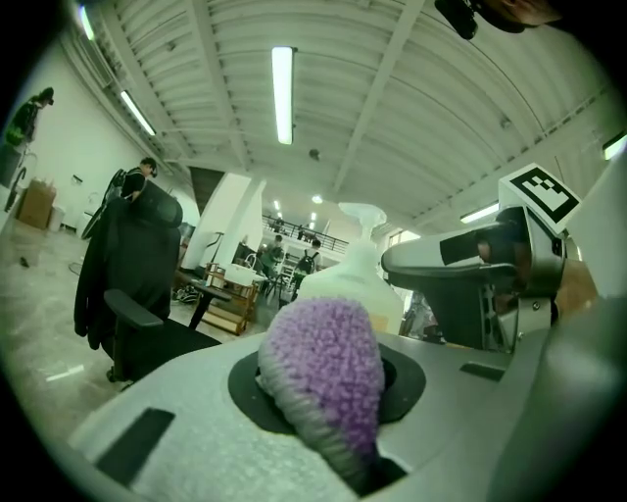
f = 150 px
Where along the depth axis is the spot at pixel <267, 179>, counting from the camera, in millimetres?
2822

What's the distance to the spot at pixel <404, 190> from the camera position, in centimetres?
240.8

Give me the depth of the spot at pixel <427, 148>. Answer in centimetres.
146.4

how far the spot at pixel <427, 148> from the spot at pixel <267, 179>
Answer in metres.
2.840

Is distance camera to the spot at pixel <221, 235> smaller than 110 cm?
nope

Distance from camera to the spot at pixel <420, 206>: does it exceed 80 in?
yep

